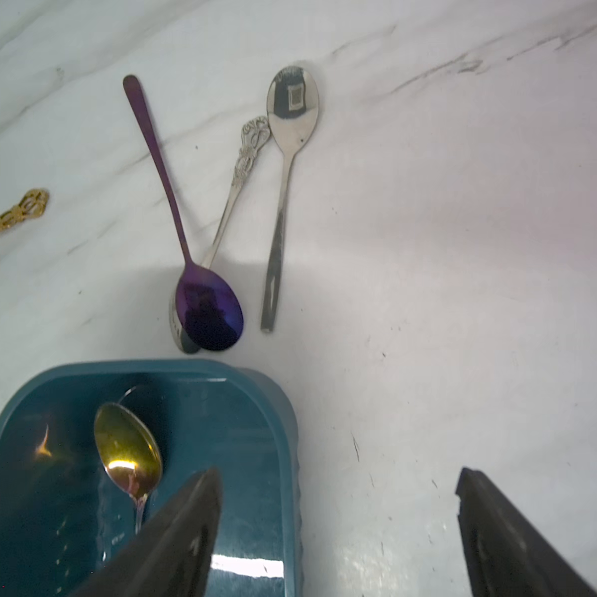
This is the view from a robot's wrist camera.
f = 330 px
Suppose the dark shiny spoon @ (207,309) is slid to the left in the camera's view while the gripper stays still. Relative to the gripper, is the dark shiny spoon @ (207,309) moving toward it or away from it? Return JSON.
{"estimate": "away from it"}
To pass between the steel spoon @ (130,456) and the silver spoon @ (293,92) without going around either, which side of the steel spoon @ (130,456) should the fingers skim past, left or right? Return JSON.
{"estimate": "right"}
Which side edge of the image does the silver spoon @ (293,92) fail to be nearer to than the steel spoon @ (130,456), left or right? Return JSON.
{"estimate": "left"}
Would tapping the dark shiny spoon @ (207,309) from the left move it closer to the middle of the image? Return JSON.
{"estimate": "yes"}
